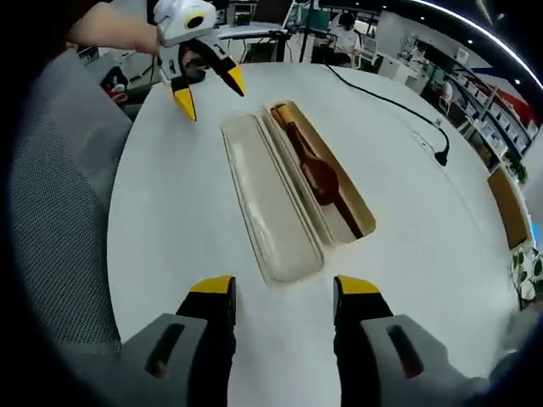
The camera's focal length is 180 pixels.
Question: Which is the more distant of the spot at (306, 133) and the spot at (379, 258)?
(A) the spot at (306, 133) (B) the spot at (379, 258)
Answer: A

